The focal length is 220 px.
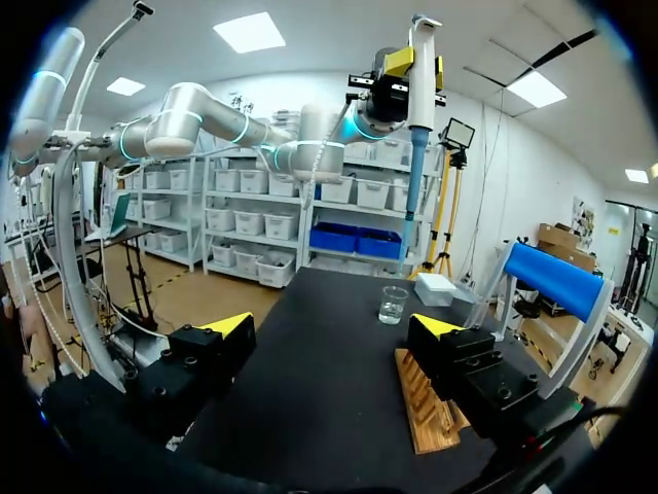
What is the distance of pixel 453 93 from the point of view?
1.995 m

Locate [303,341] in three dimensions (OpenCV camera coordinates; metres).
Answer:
(-0.063, 0.214, 0.422)

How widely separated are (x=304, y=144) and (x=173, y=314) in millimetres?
1823

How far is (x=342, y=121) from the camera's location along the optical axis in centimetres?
40.0

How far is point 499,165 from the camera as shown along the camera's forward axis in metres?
2.120

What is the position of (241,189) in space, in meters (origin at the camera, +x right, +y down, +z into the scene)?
(-0.946, -0.515, 2.042)

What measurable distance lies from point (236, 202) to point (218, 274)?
90.9cm

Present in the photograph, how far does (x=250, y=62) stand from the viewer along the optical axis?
1883mm

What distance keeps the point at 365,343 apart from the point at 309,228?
162.4cm

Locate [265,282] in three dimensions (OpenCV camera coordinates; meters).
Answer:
(-0.654, 0.407, 2.001)

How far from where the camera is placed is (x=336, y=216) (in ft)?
8.123

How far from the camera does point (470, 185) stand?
87.66 inches

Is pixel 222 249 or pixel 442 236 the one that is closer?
pixel 222 249

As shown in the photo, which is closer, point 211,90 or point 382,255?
point 382,255

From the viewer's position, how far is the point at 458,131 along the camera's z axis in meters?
1.417

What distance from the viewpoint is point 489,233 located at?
230.7 cm

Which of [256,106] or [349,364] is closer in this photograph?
[349,364]

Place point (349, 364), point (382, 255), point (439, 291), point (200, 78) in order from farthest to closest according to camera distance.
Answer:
point (200, 78) → point (382, 255) → point (439, 291) → point (349, 364)

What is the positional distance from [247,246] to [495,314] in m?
3.000

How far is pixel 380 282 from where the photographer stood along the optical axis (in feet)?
2.575

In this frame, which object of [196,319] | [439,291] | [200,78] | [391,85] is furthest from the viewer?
[200,78]

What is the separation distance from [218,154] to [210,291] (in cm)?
141.2

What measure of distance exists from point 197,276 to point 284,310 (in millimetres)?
2183
